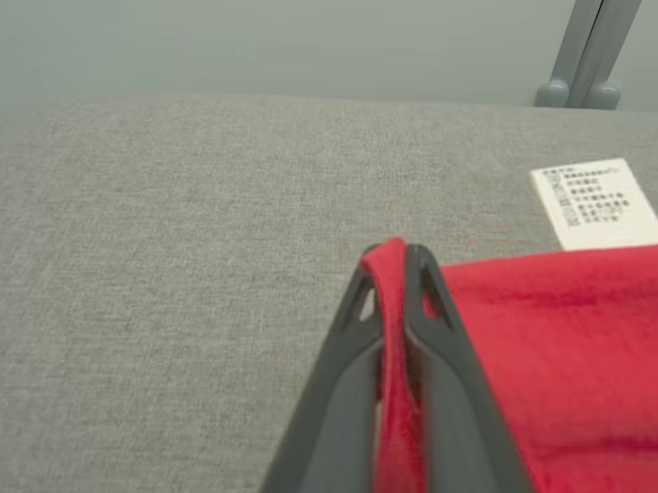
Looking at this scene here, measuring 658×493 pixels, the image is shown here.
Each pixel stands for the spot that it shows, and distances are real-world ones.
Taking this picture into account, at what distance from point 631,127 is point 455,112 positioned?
108mm

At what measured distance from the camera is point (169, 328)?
183 mm

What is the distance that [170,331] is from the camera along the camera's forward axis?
0.182 m

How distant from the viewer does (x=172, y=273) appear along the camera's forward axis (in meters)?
0.200

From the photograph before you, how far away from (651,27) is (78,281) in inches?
24.34

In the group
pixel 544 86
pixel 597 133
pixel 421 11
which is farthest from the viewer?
pixel 544 86

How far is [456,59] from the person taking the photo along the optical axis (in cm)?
55.3

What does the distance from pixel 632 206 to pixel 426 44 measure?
39.5cm

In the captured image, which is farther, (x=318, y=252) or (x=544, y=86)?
(x=544, y=86)

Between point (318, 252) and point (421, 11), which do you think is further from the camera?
point (421, 11)

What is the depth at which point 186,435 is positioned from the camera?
6.13 inches

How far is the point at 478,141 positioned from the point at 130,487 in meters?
0.227

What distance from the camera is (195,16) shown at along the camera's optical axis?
54.8 centimetres

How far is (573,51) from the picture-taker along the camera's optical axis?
0.532 metres

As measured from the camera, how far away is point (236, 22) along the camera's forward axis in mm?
550

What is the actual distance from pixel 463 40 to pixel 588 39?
14.8 cm

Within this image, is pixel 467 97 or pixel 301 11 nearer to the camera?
pixel 301 11

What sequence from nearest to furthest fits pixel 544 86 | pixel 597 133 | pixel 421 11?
pixel 597 133, pixel 421 11, pixel 544 86

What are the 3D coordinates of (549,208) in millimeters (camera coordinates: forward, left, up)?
(217, -106, 18)

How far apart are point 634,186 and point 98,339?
0.253 meters

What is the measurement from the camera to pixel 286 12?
533 millimetres

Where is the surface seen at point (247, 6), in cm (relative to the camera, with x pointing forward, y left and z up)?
(53.3, 8.9, 26.8)

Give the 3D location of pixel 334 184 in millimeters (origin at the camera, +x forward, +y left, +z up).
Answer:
(235, -3, 31)
